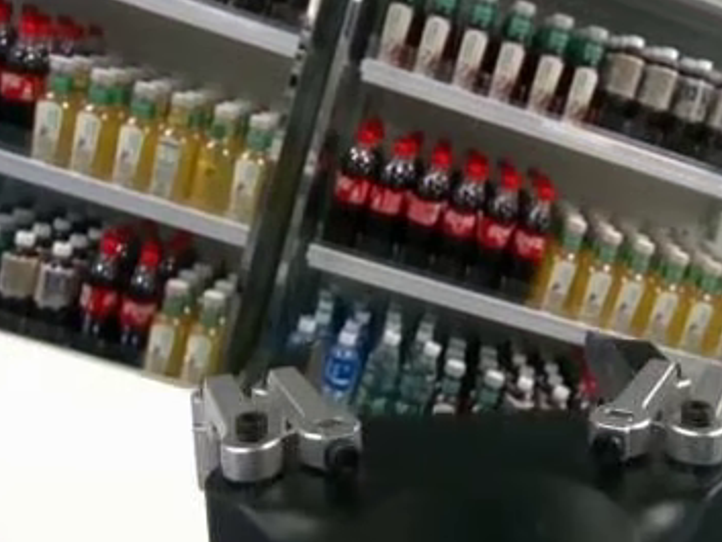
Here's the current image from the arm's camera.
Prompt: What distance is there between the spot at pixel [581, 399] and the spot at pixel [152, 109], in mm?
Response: Around 982 millimeters.

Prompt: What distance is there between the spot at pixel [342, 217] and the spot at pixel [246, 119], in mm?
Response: Around 268 millimeters.

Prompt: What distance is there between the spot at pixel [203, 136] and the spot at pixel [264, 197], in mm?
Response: Around 221 millimeters.

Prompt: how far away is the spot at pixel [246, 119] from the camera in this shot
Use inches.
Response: Its depth is about 53.0 inches.

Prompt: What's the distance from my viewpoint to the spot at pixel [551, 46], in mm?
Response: Maybe 1214 millimeters.

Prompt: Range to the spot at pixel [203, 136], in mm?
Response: It's about 1323 millimeters away.

